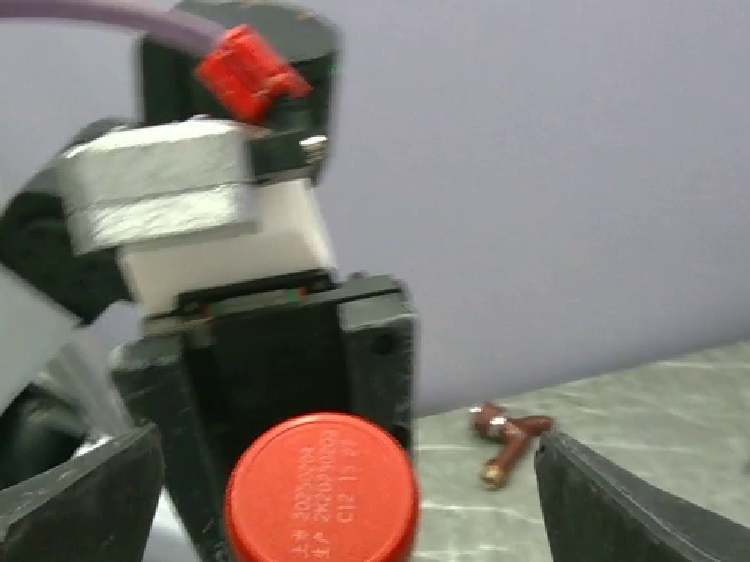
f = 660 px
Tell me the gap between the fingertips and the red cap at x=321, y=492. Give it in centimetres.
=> My estimate: 2.1 centimetres.
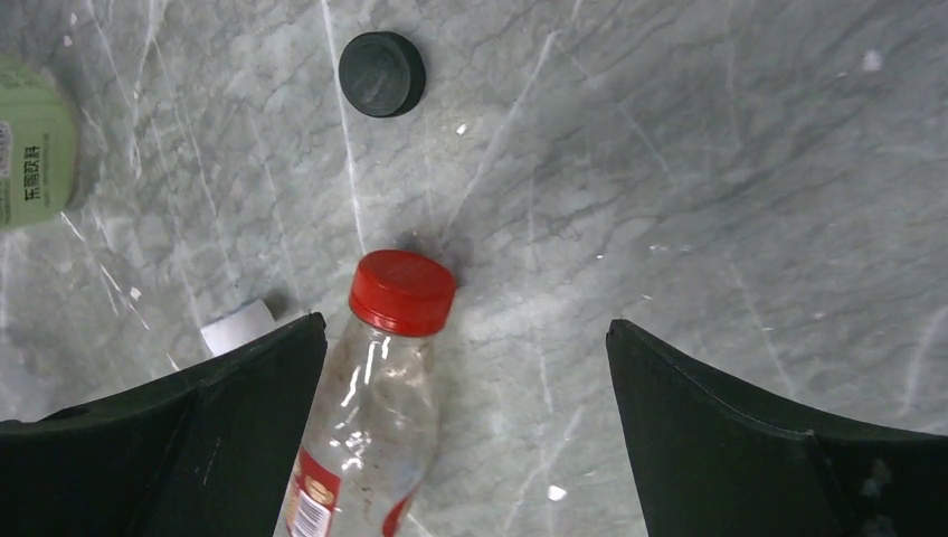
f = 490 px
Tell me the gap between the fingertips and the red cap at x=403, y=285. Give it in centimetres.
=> My estimate: 3.9 centimetres.
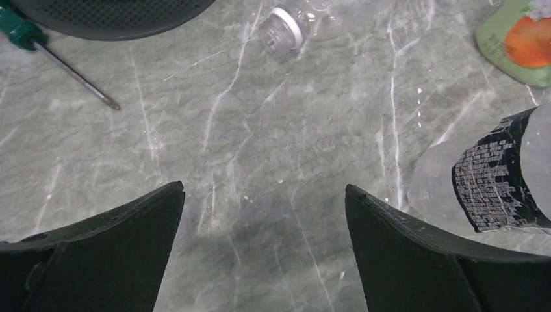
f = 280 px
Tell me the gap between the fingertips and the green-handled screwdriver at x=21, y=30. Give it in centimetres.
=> My estimate: 19.6 centimetres.
